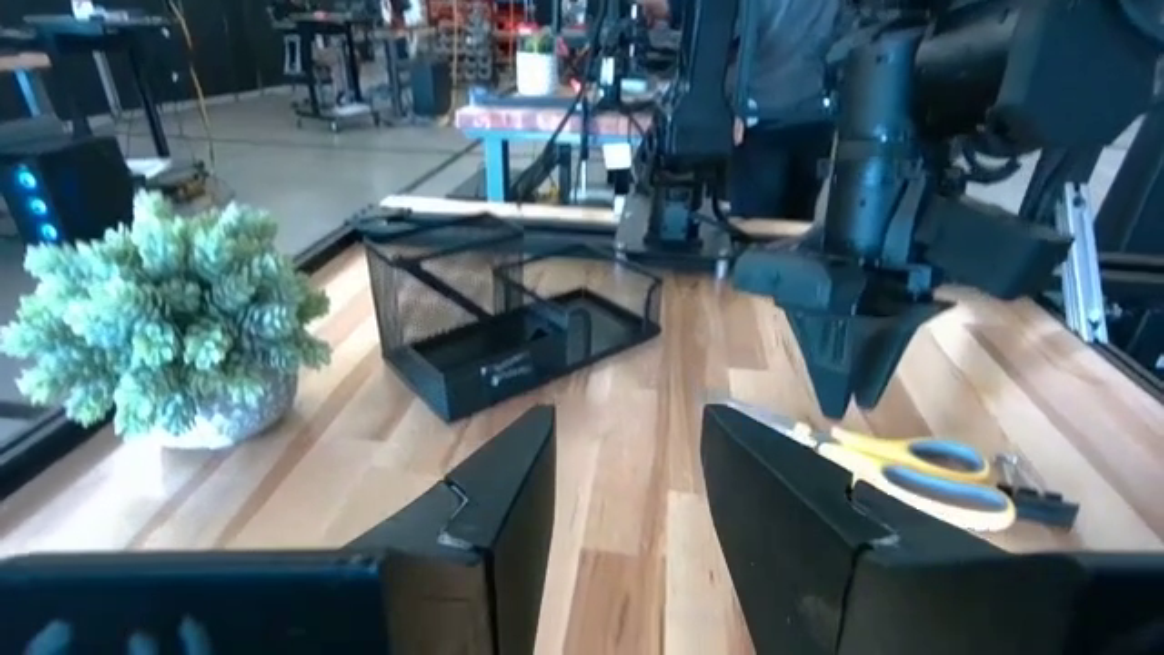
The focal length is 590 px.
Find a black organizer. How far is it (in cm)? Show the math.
Pixel: (495, 319)
Opposite edges: (506, 222), (533, 388)
Size in pixels = √((533 - 506)² + (388 - 222)²) = 168 px
True size ≈ 12.4 cm
Distance = focal length × true size / size in pixels = 590 × 12.4 / 168 = 43.5 cm
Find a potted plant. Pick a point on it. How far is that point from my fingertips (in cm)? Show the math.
Where the fingertips would meet: pixel (640, 435), depth ≈ 11.0 cm
Potted plant: pixel (168, 312), depth ≈ 29.5 cm
Forward = object depth - fingertip depth = 29.5 - 11.0 = 18.5 cm
Right of the fingertips ≈ -22.1 cm
Down from the fingertips ≈ -3.0 cm
Straight-line distance = √(forward² + right² + down²) = √(18.5² + (-22.1)² + (-3.0)²) = 29.0 cm
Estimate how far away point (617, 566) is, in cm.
29.4
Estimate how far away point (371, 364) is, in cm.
45.3
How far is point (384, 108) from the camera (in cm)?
487.3
